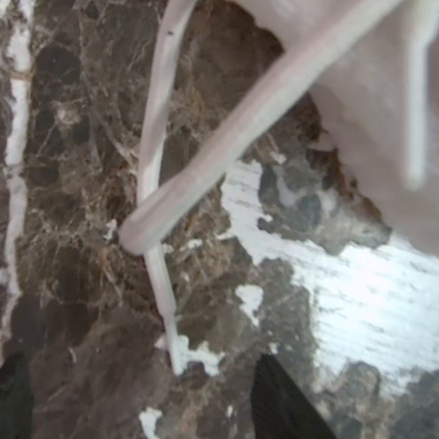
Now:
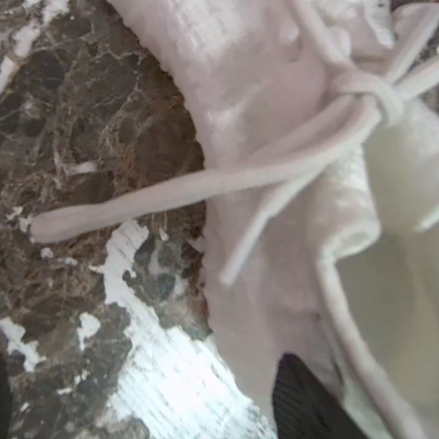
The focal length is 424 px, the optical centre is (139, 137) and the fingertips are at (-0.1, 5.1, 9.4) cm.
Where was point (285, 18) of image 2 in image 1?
out of view
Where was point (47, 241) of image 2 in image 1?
[159, 238]
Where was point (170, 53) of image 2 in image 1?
out of view
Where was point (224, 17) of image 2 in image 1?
out of view
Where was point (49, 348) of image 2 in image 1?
[222, 341]
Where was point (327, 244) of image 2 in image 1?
out of view
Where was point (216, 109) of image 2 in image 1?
out of view
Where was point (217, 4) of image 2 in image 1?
out of view
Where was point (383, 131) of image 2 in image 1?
out of view
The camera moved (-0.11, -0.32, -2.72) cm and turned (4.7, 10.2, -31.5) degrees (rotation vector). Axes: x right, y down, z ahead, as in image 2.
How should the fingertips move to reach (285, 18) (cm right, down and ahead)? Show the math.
In image 1: out of view, so can't triangulate
Estimated depth ≈ 11.0 cm
Right of the camera ≈ 3.8 cm
Down from the camera ≈ -2.9 cm
Offset = (right, down, depth) − fingertips = (3.8, -2.9, 11.0) − (-0.1, 5.1, 9.4) = (3.9, -8.0, 1.6) cm
If I closed now, would that point be between the fingertips? no
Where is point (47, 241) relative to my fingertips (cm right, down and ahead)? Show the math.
In image 1: (159, 238)
Lens distortion: small, but non-square pixels can throw off triangulation
Estimated depth ≈ 14.8 cm
Right of the camera ≈ -3.2 cm
Down from the camera ≈ 3.4 cm
Offset = (right, down, depth) − fingertips = (-3.2, 3.4, 14.8) − (-0.1, 5.1, 9.4) = (-3.1, -1.7, 5.4) cm
If I closed now, would that point be between the fingertips? no
